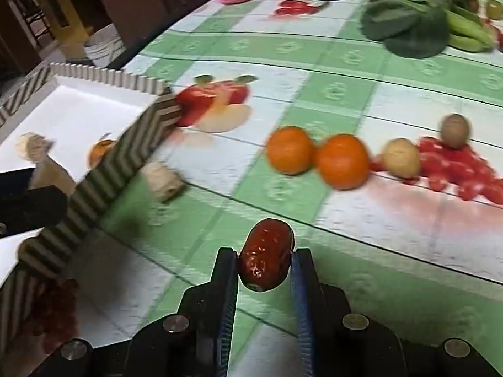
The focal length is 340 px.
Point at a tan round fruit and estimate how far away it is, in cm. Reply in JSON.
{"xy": [400, 157], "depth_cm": 18.0}
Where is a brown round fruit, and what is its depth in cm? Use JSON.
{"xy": [455, 129], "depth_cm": 18.3}
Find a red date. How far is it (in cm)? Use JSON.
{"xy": [265, 256], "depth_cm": 11.5}
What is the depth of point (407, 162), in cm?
17.9
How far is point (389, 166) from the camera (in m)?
0.185
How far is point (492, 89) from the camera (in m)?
0.222
